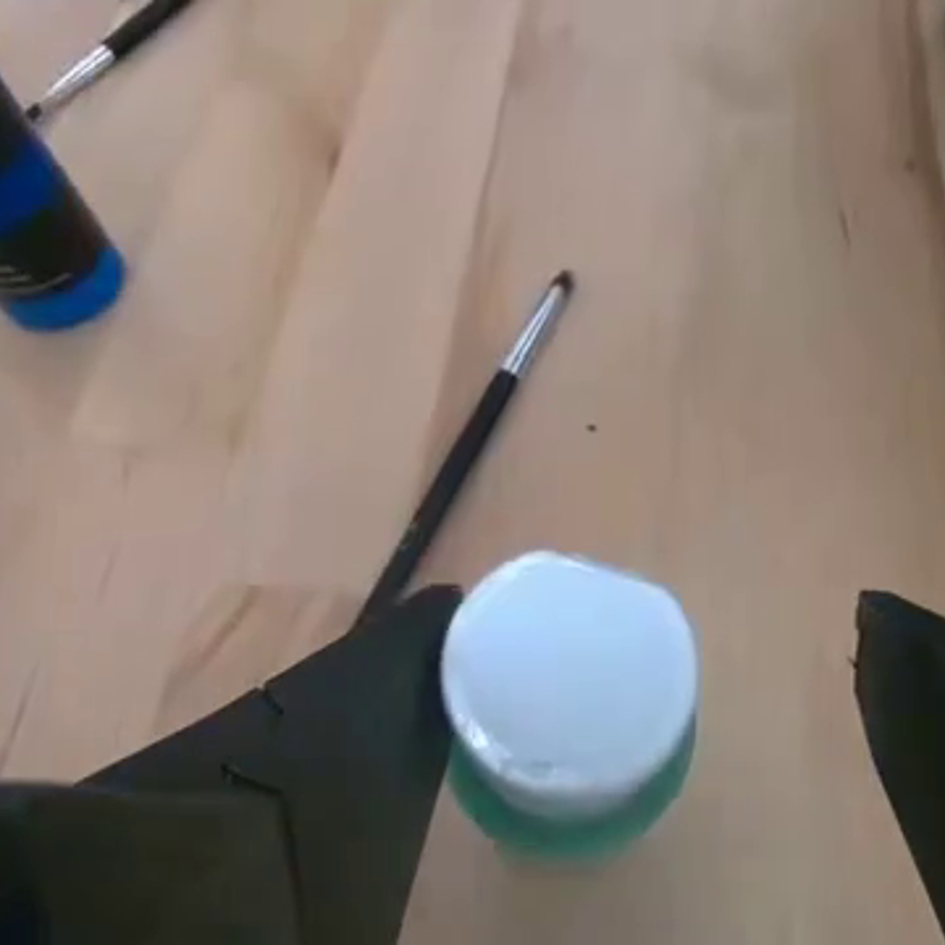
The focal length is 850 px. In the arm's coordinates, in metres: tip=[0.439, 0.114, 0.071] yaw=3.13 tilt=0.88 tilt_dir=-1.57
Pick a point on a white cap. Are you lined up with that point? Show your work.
White cap: pixel (565, 689)
Where the gripper would land if lowered vertically: (672, 622)
Gap right in the image ≈ -0.013 m
Gap up in the image ≈ -0.014 m
Image right, in the arm's axes = (cos(yaw), sin(yaw)) = (cos(3.13), sin(3.13)) = (-1.000, 0.012)
Image up, in the arm's axes = (-sin(yaw), cos(yaw)) = (-0.012, -1.000)
Move = gap right · image right + gap up · image up = -0.013 · (-1.000, 0.012) + (-0.014) · (-0.012, -1.000) = (0.013, 0.014) m
Goal = tip + move = (0.439, 0.114) + (0.013, 0.014) = (0.452, 0.128) m
Distance to move = √(0.013² + 0.014²) = 0.019 m
Lined up (within 0.02 m)? 0.019 < 0.02, so yes
